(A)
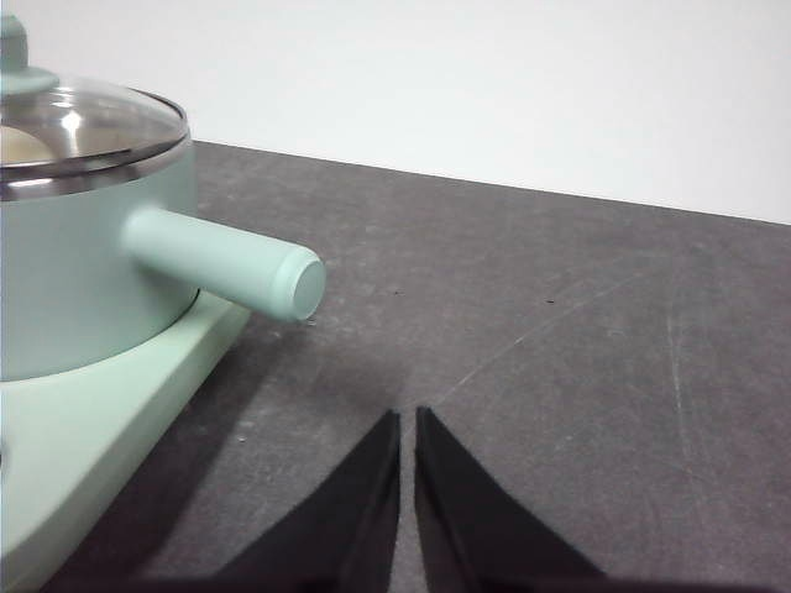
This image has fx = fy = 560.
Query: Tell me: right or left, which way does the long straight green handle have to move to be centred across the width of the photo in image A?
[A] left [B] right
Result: [B]
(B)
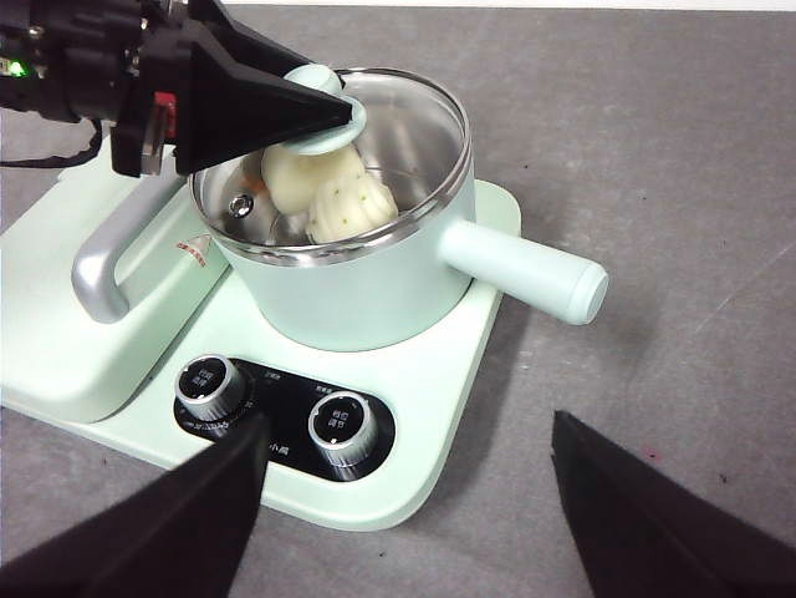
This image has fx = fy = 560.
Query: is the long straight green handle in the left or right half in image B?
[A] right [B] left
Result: [A]
